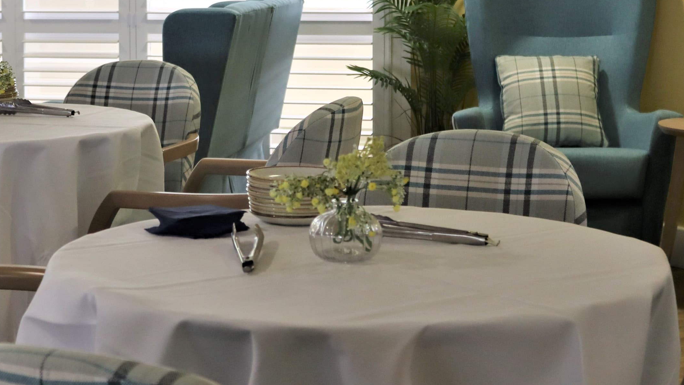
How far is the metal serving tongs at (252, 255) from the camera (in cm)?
168.0
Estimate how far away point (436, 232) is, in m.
1.81
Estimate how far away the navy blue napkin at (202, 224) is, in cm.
186.7
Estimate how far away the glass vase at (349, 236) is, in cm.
166.6
